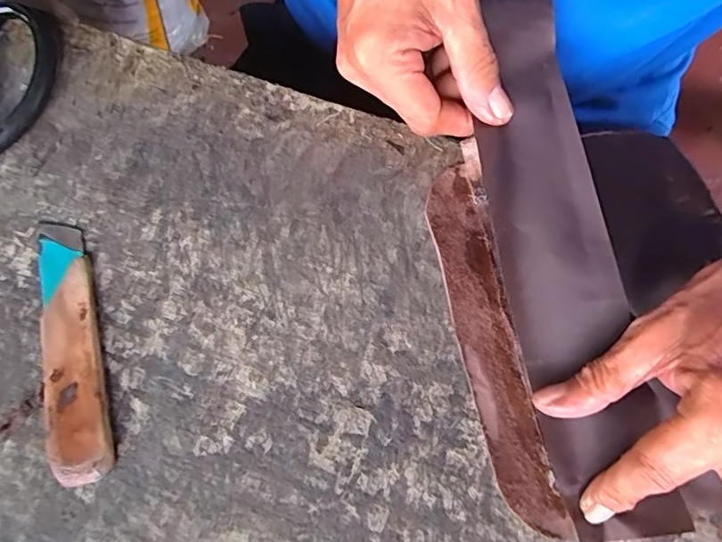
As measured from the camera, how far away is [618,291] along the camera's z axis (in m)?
0.235

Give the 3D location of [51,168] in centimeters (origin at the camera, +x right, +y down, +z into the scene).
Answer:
(-17.0, -5.7, 27.8)

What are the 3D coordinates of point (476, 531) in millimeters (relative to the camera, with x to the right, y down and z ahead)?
(53, 120, 232)

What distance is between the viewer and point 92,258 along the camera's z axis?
0.265m

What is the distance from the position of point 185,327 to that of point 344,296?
8.2 cm

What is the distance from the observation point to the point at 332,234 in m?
0.269

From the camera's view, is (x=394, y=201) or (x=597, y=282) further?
(x=394, y=201)

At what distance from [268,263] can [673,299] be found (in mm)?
188

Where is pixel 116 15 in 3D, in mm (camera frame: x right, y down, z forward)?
(-498, -520, 1029)

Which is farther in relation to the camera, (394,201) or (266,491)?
(394,201)

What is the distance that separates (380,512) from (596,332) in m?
0.132

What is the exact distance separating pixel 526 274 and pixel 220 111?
7.42 inches

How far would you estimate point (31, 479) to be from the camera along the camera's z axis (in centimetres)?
24.0

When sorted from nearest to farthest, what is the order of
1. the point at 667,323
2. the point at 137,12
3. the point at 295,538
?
the point at 667,323 < the point at 295,538 < the point at 137,12

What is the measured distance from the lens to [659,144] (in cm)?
27.6

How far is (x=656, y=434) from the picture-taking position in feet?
0.641

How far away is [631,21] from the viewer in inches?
10.85

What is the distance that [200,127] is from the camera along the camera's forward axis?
28.4 centimetres

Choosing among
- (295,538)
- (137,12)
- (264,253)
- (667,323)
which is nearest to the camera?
(667,323)

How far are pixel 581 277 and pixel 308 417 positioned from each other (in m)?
0.147

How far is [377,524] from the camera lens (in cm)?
23.4

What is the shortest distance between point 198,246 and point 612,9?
0.834ft

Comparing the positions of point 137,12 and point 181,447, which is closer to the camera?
point 181,447
